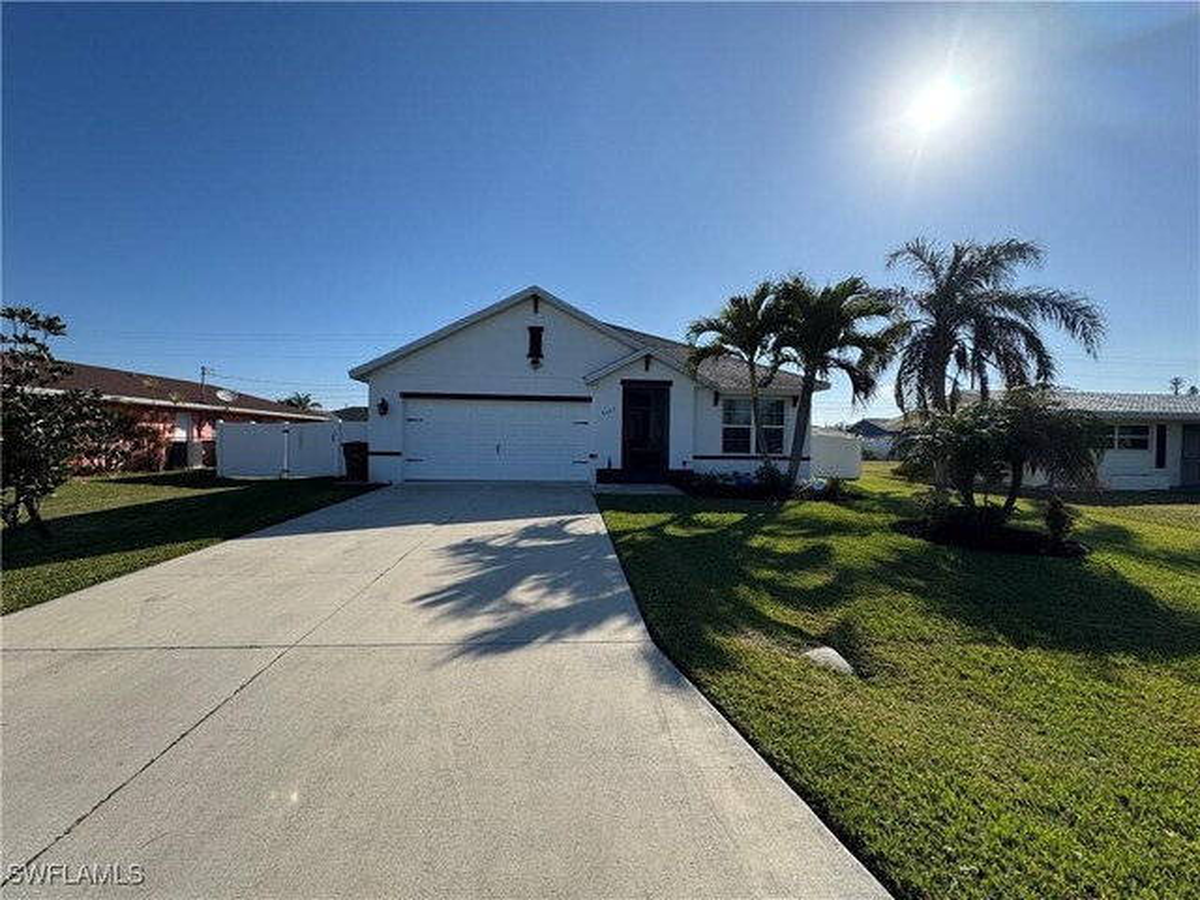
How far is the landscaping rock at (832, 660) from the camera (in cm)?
412.9
